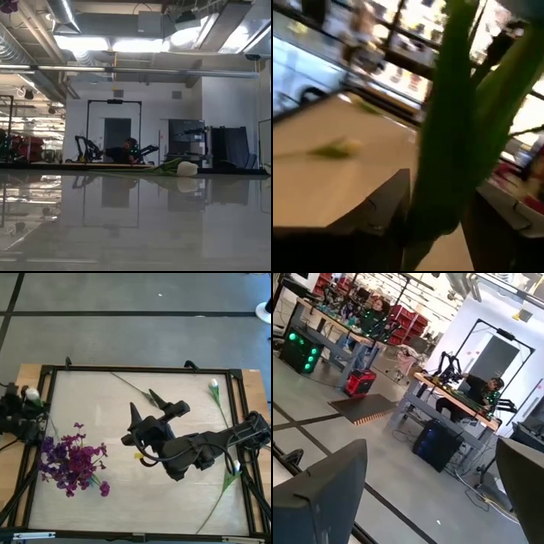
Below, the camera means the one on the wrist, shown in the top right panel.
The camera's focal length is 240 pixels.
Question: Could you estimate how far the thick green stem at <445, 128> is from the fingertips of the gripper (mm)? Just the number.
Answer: 43

